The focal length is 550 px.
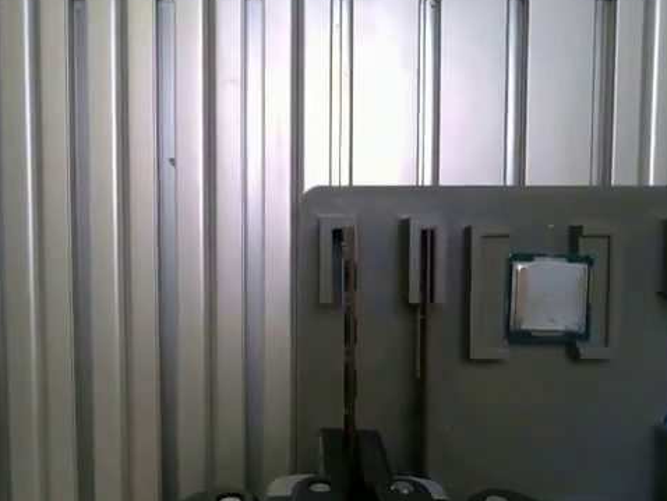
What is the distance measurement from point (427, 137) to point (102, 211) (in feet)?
0.49

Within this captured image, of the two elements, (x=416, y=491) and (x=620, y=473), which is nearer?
(x=416, y=491)

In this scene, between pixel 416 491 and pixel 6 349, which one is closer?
pixel 416 491

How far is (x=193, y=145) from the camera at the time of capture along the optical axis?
0.815 ft

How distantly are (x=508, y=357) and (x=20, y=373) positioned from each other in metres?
0.22

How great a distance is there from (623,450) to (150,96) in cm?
26.6

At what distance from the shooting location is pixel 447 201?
0.798ft

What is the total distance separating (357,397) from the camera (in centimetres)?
24.4

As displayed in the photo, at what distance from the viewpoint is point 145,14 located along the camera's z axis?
0.812 feet

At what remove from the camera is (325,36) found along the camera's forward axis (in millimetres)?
250

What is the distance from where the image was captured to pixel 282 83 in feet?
0.82

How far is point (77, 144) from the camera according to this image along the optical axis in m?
0.25

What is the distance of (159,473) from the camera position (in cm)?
24.8

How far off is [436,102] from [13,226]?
20.1 centimetres

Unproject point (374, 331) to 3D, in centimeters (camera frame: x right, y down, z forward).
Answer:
(1.8, 3.6, 24.3)

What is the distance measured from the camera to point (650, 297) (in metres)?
0.25

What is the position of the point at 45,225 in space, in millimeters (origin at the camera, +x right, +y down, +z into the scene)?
(-132, -12, 246)

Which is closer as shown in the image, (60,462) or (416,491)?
(416,491)

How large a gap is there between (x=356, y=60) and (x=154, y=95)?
9.2 cm

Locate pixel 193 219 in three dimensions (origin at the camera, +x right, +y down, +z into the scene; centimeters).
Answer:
(-6.4, -1.4, 24.9)

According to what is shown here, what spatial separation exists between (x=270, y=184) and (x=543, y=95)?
0.13 metres
